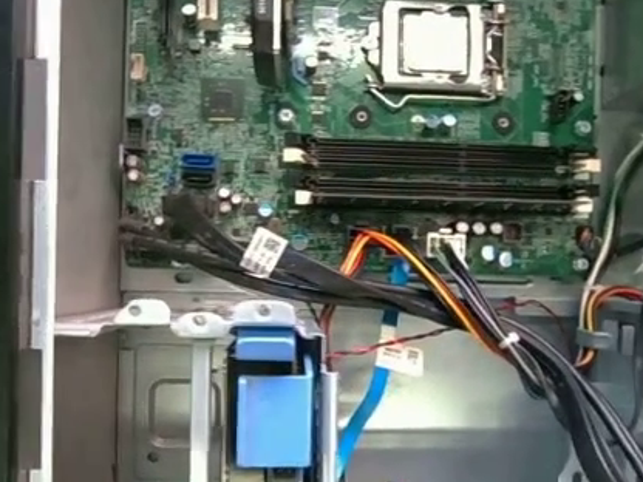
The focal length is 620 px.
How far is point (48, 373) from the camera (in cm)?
16.1
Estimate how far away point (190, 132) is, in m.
0.309
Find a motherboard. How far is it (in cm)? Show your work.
Location: (345, 70)
Edge pixels: (127, 94), (595, 94)
Size in the image = 595 - 127 = 468 px
Actual size ≈ 24.4 cm
Distance = focal length · actual size / size in the image = 620 · 24.4 / 468 = 32.3 cm
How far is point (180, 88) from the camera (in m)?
0.309
